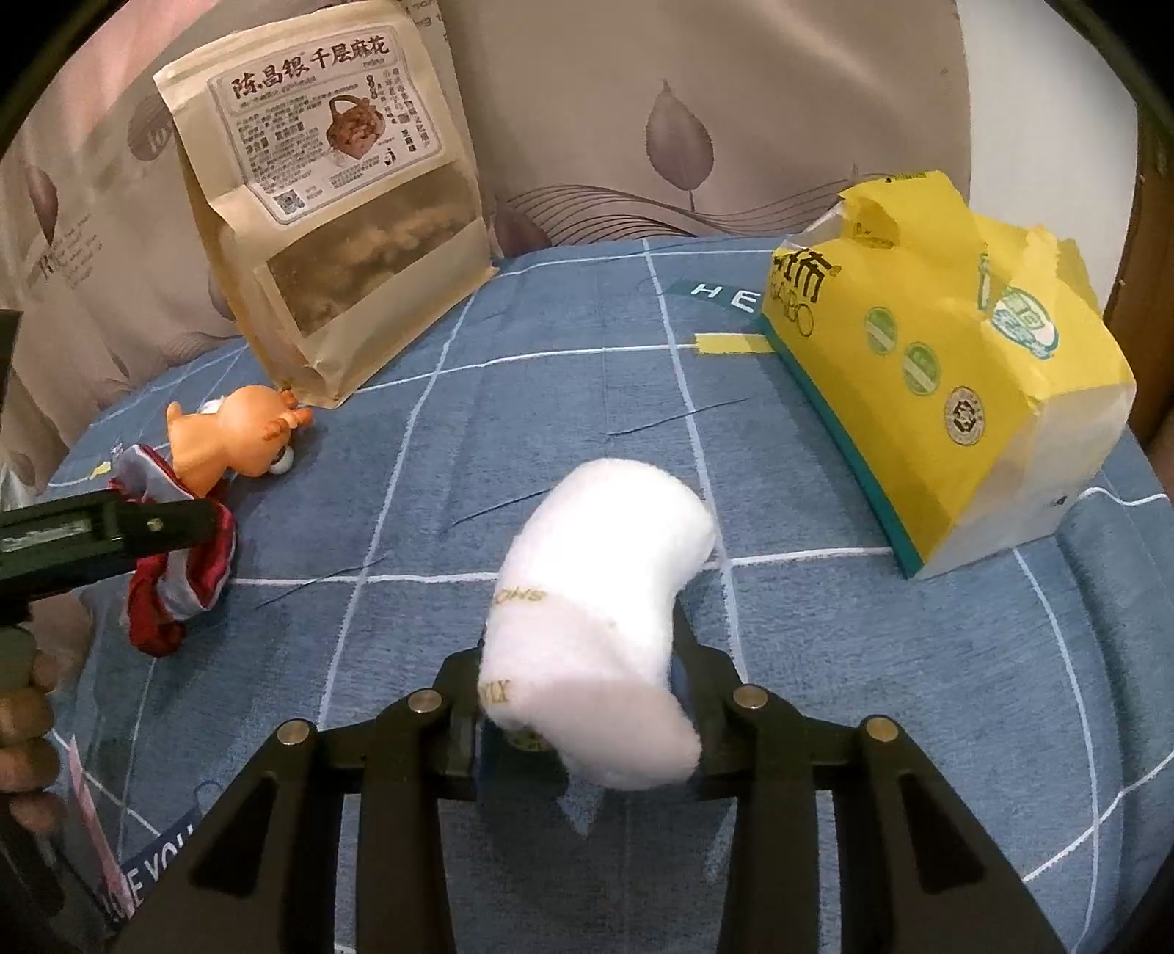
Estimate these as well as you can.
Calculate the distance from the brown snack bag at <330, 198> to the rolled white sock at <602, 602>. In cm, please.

I'd say 24.5 cm.

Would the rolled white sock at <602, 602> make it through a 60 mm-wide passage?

yes

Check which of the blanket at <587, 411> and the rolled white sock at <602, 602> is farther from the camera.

It's the blanket.

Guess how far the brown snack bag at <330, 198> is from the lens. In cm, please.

I'd estimate 17.4 cm.

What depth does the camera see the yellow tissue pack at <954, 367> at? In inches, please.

It's 3.4 in away.

